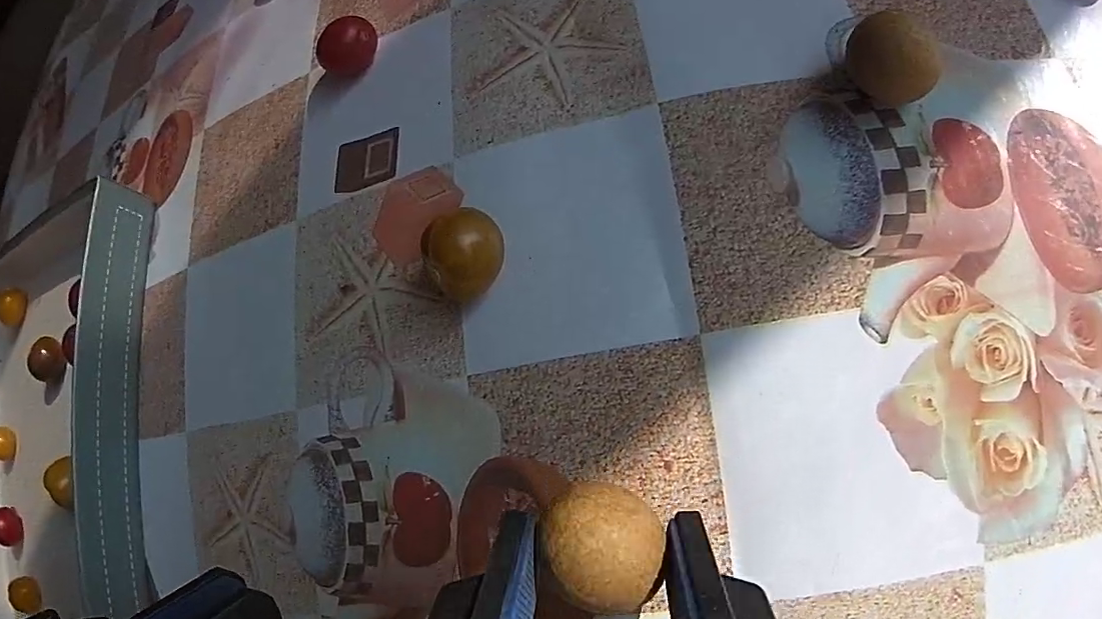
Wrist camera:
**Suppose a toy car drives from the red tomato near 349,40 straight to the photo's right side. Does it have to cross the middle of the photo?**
Yes

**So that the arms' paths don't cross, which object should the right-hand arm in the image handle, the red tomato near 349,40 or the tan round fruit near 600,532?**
The tan round fruit

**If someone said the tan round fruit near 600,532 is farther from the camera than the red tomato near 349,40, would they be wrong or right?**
Wrong

